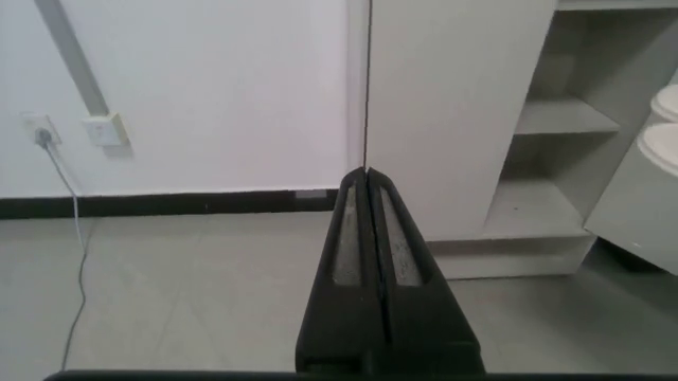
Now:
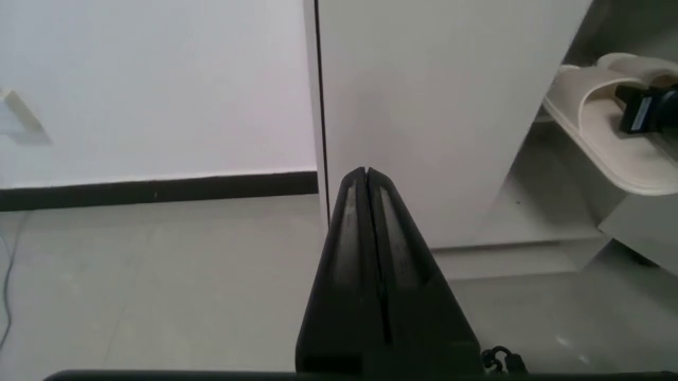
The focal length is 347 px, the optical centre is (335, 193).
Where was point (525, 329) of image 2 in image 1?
[530, 320]
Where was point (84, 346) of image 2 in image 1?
[146, 324]
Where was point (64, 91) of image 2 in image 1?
[155, 114]
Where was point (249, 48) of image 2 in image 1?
[302, 84]
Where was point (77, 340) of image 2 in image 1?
[141, 319]
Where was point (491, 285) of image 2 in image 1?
[497, 284]
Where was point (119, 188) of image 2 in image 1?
[179, 199]
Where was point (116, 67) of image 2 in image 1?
[199, 96]
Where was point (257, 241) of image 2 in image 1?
[295, 245]
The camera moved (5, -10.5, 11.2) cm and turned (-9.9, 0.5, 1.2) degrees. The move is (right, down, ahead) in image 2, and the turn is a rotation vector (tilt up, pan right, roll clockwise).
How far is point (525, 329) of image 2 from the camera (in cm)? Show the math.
Match in image 1: (530, 320)
Lens distortion: small
With the camera's turn undone = (530, 320) rotated by (9.9, -0.5, -1.2) degrees = (519, 251)
Disparity in y = 251 − 329 = -78 px
Pixels from centre = 251 − 193 = 58 px
Depth = (focal length × move down − pixels from centre × move ahead) / disparity = (347 × (-10.5) − 58 × 11.2) / (-78) = (-3643.5 − 649.6) / (-78) = -4293.1 / (-78) = 55.0 cm
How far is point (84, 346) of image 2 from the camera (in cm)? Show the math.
Match in image 1: (146, 324)
Lens distortion: small
With the camera's turn undone = (146, 324) rotated by (9.9, -0.5, -1.2) degrees = (153, 263)
Disparity in y = 263 − 346 = -83 px
Pixels from centre = 263 − 193 = 70 px
Depth = (focal length × move down − pixels from centre × move ahead) / disparity = (347 × (-10.5) − 70 × 11.2) / (-83) = (-3643.5 − 784) / (-83) = -4427.5 / (-83) = 53.3 cm
